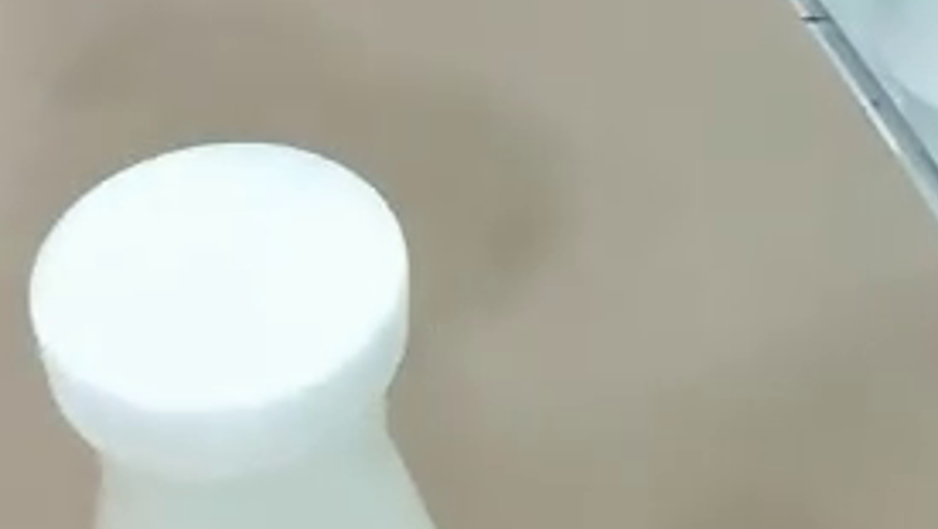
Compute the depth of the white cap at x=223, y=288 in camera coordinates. I'd estimate 161 millimetres.
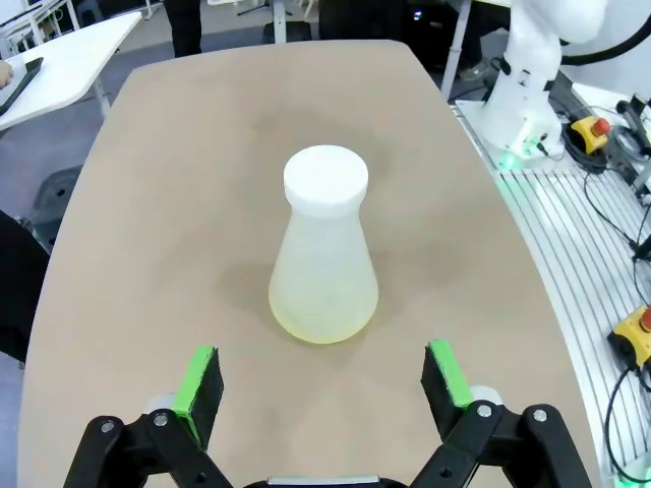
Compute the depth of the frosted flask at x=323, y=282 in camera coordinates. I'd estimate 262 millimetres.
